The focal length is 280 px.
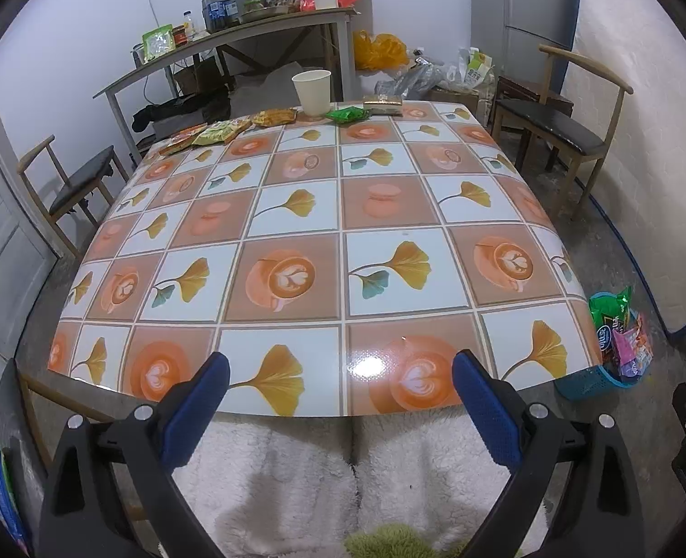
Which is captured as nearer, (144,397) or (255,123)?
(144,397)

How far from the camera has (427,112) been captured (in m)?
0.47

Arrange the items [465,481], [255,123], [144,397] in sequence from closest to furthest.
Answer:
[465,481] → [144,397] → [255,123]

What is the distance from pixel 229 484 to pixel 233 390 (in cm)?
7.3

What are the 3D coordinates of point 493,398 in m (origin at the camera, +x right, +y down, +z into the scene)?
(0.049, 0.039, 0.075)

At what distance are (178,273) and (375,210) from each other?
21.3cm

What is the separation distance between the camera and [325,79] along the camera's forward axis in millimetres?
418

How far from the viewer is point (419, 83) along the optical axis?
1.15 meters

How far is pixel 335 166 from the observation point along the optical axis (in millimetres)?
343

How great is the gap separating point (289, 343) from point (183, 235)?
19.9cm

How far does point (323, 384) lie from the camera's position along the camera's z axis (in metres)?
0.17

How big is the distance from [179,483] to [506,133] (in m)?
2.06

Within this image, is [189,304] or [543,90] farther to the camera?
[543,90]

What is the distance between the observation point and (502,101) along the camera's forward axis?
29.60 inches

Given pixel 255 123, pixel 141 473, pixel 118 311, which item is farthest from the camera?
pixel 255 123

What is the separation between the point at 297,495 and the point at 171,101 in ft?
5.38

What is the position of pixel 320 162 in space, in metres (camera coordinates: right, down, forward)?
(-0.030, -0.158, 0.355)

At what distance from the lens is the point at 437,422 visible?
0.17 meters

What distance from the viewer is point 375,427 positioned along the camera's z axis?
18.5 centimetres

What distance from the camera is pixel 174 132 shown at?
1.06m

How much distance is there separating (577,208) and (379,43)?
1.54m

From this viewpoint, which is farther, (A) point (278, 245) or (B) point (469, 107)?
(B) point (469, 107)

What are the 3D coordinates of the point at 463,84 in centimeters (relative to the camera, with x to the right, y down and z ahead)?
(70.2, -112.2, 121.4)
